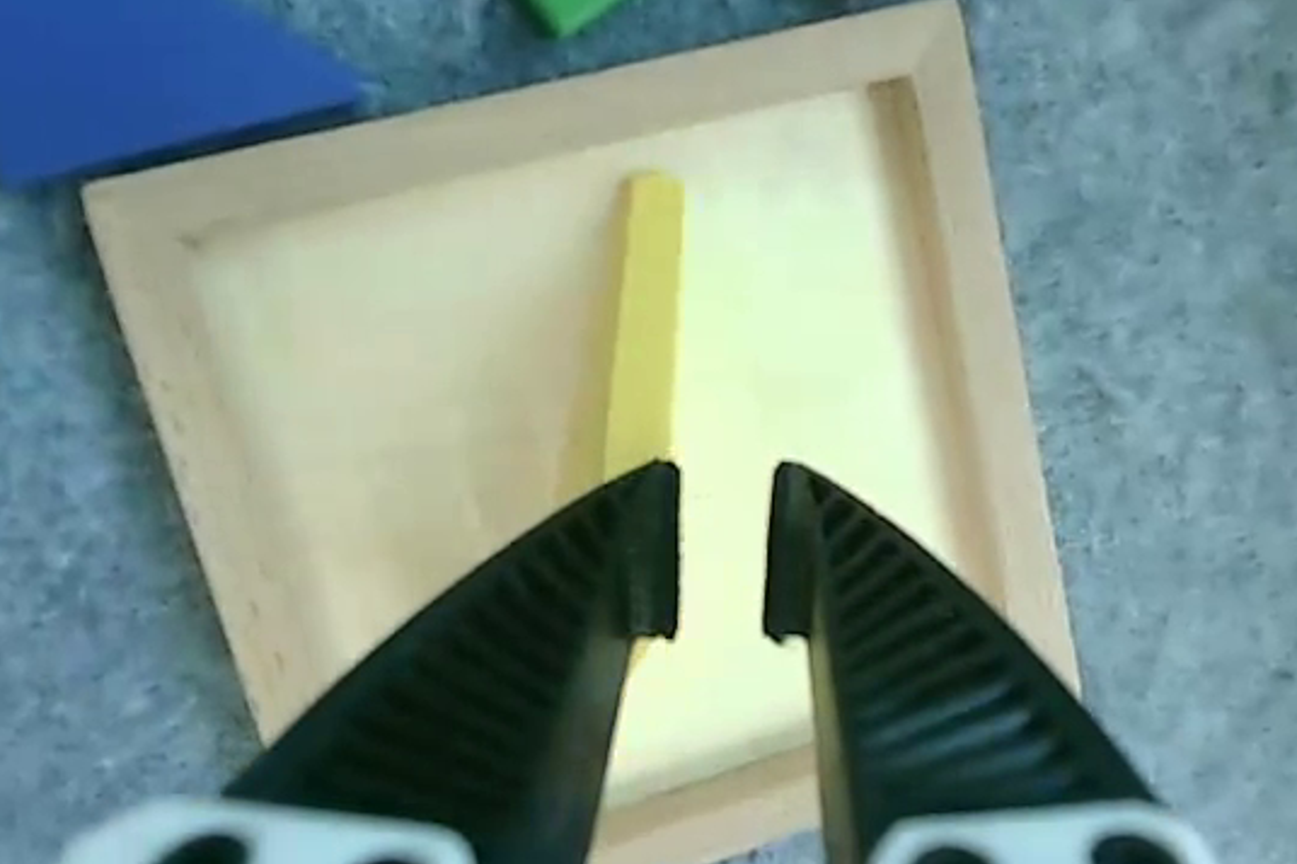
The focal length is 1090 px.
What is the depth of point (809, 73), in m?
0.156
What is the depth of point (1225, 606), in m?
0.193
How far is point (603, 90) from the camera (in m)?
0.150
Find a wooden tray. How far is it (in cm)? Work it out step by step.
Location: (361, 303)
Opposite edges: (204, 565), (1025, 385)
Apparent size = sqrt((1025 - 204)^2 + (565 - 385)^2) = 841 px
Actual size: about 12.0 cm
Distance = focal length * actual size / apparent size = 1090 * 12.0 / 841 = 15.6 cm
